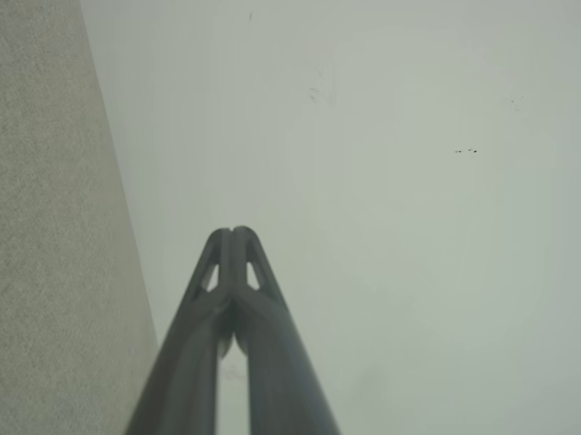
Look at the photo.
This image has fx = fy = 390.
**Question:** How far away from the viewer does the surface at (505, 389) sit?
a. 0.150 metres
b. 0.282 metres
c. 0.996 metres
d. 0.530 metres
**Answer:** c

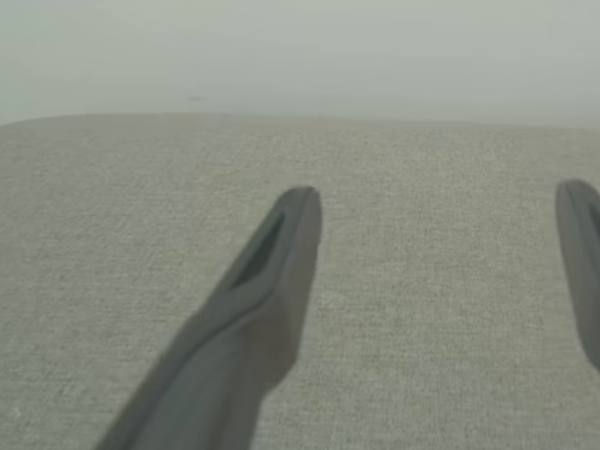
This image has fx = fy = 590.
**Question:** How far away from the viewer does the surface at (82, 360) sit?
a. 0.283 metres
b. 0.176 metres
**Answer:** a

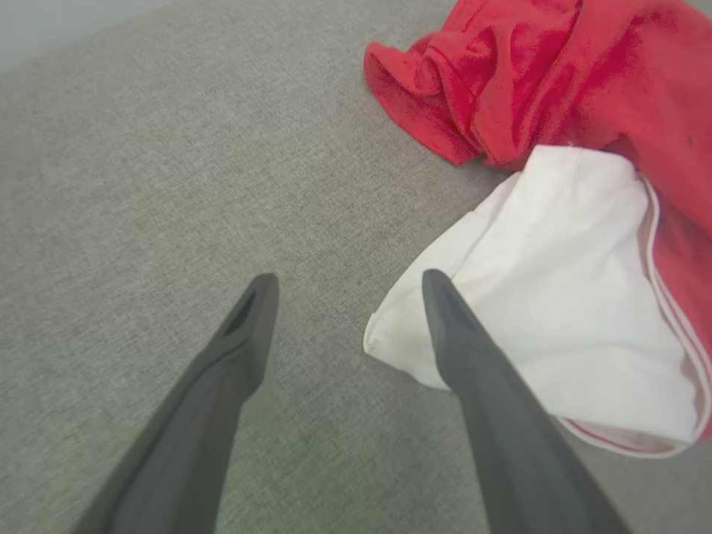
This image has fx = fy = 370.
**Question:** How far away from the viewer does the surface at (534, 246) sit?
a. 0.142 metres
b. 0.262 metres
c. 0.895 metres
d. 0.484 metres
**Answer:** a

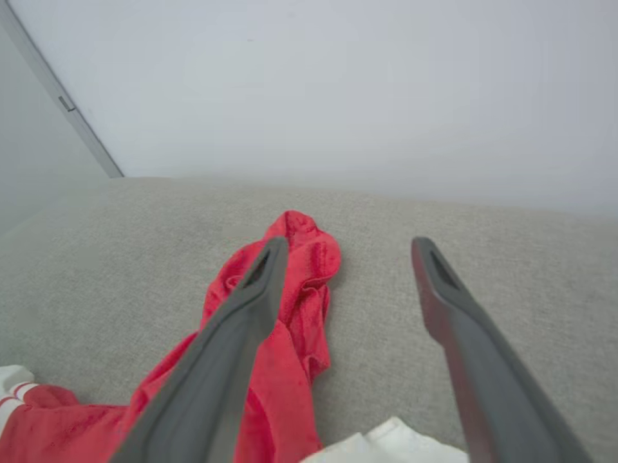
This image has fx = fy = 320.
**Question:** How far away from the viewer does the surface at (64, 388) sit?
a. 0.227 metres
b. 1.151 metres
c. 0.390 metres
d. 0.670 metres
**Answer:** a

